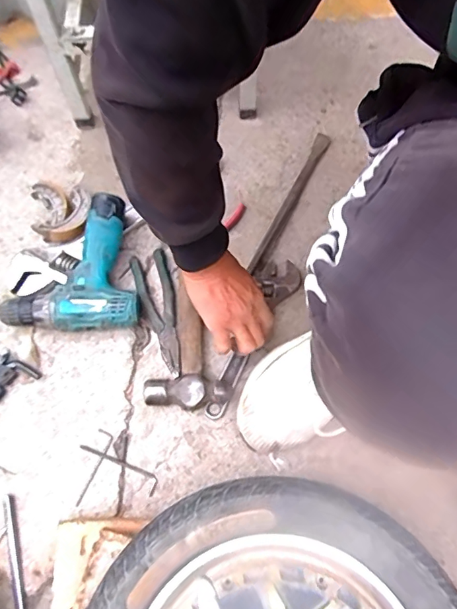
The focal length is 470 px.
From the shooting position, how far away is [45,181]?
73.7 centimetres

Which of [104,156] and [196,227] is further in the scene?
[104,156]

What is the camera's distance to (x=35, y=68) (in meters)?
0.85

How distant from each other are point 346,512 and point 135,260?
1.436 ft

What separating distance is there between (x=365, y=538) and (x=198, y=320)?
328 millimetres

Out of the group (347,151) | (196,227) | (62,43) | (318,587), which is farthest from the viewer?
(347,151)

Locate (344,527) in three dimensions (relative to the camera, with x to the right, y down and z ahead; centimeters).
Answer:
(10.5, 20.2, 41.6)

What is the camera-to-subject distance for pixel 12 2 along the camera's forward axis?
0.89 m

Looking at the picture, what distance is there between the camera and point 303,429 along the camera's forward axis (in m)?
0.56

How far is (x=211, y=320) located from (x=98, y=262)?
186 mm

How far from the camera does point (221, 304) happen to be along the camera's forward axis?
55.2cm

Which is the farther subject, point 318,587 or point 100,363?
point 100,363

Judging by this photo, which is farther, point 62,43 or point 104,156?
point 104,156

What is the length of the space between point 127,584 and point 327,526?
18.5cm

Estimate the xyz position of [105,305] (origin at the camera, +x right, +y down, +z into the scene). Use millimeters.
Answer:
(-162, 1, 615)

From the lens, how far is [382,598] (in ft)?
1.32

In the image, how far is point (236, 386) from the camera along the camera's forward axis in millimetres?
617

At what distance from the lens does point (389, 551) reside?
1.343 feet

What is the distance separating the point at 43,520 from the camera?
0.56m

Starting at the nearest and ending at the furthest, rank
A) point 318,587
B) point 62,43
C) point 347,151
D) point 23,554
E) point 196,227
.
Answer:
1. point 318,587
2. point 196,227
3. point 23,554
4. point 62,43
5. point 347,151

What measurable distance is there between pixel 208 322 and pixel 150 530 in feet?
0.77

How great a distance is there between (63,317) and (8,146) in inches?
13.65

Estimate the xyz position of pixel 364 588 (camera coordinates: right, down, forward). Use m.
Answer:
(0.123, 0.257, 0.412)
